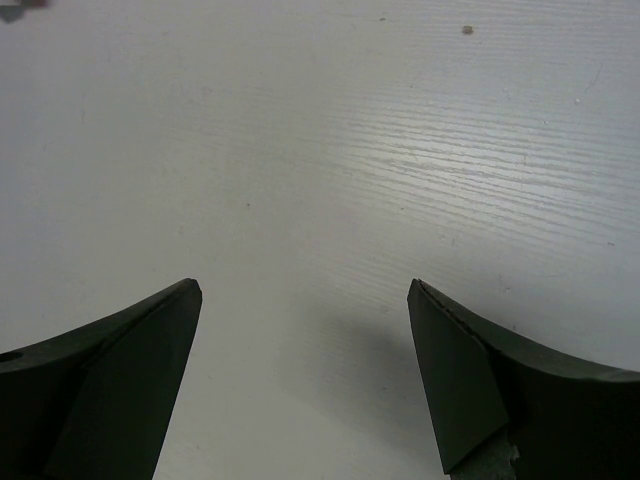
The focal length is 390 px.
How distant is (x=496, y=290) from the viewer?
232mm

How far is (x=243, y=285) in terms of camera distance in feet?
0.999

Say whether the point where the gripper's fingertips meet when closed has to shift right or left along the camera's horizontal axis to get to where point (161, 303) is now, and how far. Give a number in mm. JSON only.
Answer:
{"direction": "left", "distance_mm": 41}

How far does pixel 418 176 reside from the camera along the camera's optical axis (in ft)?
0.817

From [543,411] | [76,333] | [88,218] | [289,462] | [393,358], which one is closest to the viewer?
[543,411]

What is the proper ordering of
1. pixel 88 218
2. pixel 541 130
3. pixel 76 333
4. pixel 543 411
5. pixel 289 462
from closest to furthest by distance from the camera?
1. pixel 543 411
2. pixel 76 333
3. pixel 541 130
4. pixel 289 462
5. pixel 88 218

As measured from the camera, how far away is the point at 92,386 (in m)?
0.080

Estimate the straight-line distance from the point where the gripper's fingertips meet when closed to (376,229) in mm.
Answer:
123

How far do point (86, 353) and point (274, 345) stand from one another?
0.222m

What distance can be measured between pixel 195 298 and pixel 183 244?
19.5 centimetres

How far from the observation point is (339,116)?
269 millimetres

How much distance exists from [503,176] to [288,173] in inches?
5.64

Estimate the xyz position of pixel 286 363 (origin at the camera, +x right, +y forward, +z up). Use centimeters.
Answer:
(-2.5, 29.1, -8.7)

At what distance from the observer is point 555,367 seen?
0.070 meters

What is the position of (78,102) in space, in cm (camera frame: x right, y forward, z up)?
(-23.5, 37.7, 14.0)

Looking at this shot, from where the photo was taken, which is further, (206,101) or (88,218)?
(88,218)

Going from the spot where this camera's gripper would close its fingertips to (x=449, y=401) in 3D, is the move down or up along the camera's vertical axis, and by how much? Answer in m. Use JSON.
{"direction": "down", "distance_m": 0.025}

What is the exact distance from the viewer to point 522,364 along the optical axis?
72 millimetres

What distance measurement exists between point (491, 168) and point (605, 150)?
0.057m

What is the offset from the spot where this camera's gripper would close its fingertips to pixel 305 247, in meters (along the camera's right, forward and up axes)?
(-0.004, 0.133, 0.015)

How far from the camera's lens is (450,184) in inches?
9.49

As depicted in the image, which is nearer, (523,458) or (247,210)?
(523,458)

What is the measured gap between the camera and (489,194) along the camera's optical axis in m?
0.232

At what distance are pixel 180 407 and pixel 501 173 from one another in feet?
1.012

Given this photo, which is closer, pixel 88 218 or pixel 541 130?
pixel 541 130

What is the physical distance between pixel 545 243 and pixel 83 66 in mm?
423

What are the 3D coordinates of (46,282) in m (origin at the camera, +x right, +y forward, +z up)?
(-0.285, 0.403, -0.038)
